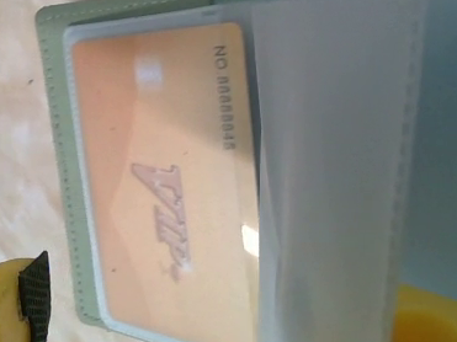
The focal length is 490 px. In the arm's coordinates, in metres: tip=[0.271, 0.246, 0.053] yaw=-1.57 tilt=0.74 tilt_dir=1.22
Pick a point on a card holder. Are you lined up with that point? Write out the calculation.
Card holder: pixel (137, 3)
Where the gripper would land if lowered vertically: (245, 226)
Gap right in the image ≈ -0.040 m
Gap up in the image ≈ 0.051 m
Image right, in the arm's axes = (cos(yaw), sin(yaw)) = (cos(-1.57), sin(-1.57)) = (0.001, -1.000)
Image up, in the arm's axes = (-sin(yaw), cos(yaw)) = (1.000, 0.001)
Move = gap right · image right + gap up · image up = -0.040 · (0.001, -1.000) + 0.051 · (1.000, 0.001) = (0.051, 0.040) m
Target = tip + move = (0.271, 0.246) + (0.051, 0.040) = (0.322, 0.286) m
Length of the move = √(0.051² + 0.040²) = 0.065 m
Lined up (within 0.02 m)? 0.065 ≥ 0.02, so no
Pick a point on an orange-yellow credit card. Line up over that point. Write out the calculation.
Orange-yellow credit card: pixel (161, 193)
Where the gripper would land if lowered vertically: (245, 226)
Gap right in the image ≈ -0.025 m
Gap up in the image ≈ 0.002 m
Image right, in the arm's axes = (cos(yaw), sin(yaw)) = (cos(-1.57), sin(-1.57)) = (0.001, -1.000)
Image up, in the arm's axes = (-sin(yaw), cos(yaw)) = (1.000, 0.001)
Move = gap right · image right + gap up · image up = -0.025 · (0.001, -1.000) + 0.002 · (1.000, 0.001) = (0.002, 0.025) m
Target = tip + move = (0.271, 0.246) + (0.002, 0.025) = (0.273, 0.271) m
Length of the move = √(0.002² + 0.025²) = 0.025 m
Lined up before moving (within 0.02 m)? 0.025 ≥ 0.02, so no
